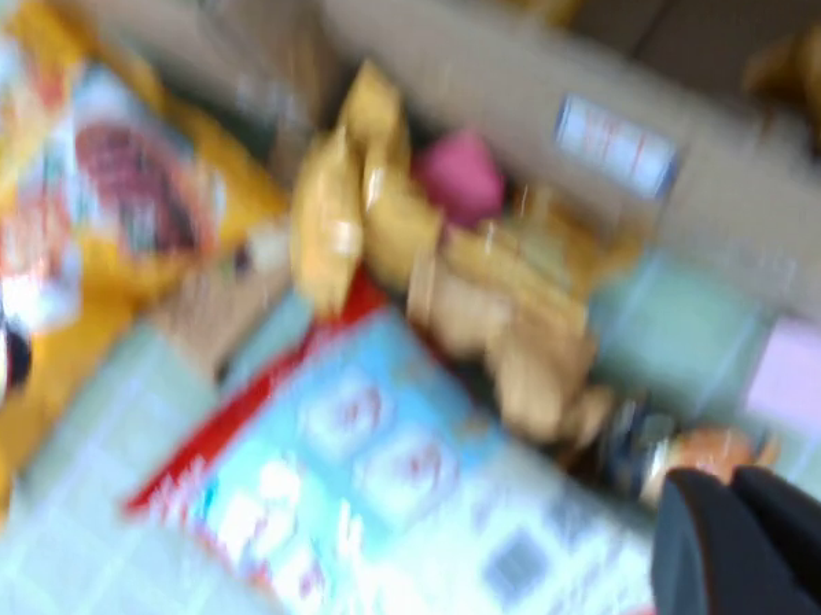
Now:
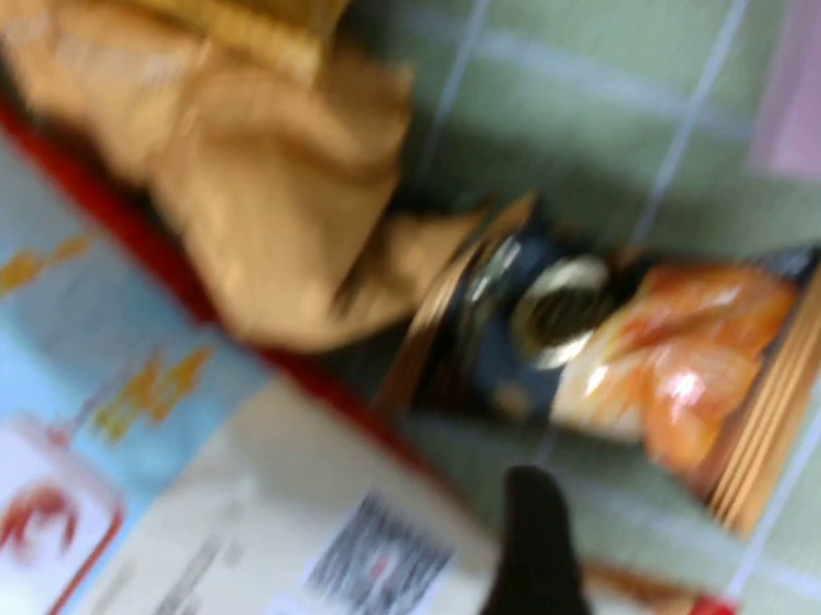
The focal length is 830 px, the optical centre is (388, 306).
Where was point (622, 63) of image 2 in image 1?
[687, 349]
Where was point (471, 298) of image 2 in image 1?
[610, 435]
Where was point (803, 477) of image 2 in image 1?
hidden
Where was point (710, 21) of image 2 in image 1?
[729, 340]
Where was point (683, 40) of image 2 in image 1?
[716, 345]
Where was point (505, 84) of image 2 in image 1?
[631, 345]
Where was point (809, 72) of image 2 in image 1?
[771, 367]
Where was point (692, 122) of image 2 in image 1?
[716, 382]
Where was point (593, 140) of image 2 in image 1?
[669, 380]
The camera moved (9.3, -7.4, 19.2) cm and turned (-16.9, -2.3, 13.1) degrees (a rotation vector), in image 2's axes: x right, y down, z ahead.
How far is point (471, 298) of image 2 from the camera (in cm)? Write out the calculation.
In image 1: (610, 435)
Lens distortion: small
Corrected for the turn = (610, 435) rotated by (16.9, 2.3, -13.1) degrees = (643, 132)
Shift in x = 643 − 471 = 172 px
Pixels from centre = 643 − 388 = 255 px
Depth = (focal length × move right − pixels from centre × move ahead) / shift = (830 × 9.3 − 255 × 19.2) / 172 = (7719 − 4896) / 172 = 2823 / 172 = 16.4 cm
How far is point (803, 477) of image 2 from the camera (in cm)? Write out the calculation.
In image 1: hidden, so can't triangulate
Estimated depth ≈ 18.6 cm
